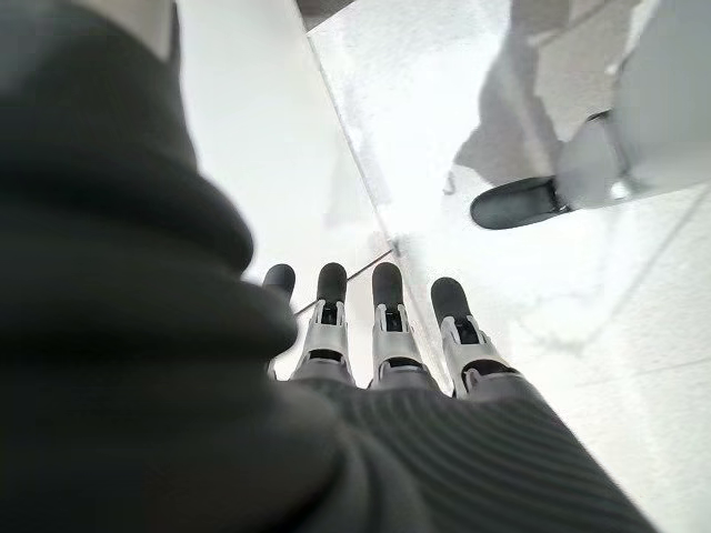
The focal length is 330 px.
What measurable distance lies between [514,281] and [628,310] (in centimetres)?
15.0

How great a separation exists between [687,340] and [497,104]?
1.390 feet

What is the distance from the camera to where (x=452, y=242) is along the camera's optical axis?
1.754ft

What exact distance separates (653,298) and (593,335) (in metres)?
0.090

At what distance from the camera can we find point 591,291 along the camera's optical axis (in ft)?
1.571

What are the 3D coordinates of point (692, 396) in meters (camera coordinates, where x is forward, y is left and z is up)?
(0.446, -0.515, -0.181)

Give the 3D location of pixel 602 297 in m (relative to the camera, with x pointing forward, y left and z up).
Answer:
(0.475, -0.399, -0.041)

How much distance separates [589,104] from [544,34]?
0.380 ft

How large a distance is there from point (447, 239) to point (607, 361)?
29.3 cm

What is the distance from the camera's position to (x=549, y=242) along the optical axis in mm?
490

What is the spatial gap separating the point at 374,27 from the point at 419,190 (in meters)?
0.271

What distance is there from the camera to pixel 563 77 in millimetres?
451

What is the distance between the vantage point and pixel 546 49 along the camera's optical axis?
45.4 cm

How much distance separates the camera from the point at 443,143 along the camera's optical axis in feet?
1.702

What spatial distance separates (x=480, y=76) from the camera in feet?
1.599

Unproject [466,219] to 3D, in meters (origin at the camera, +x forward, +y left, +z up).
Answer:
(0.523, -0.220, 0.079)

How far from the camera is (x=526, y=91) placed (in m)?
0.471

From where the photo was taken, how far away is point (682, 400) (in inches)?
17.79
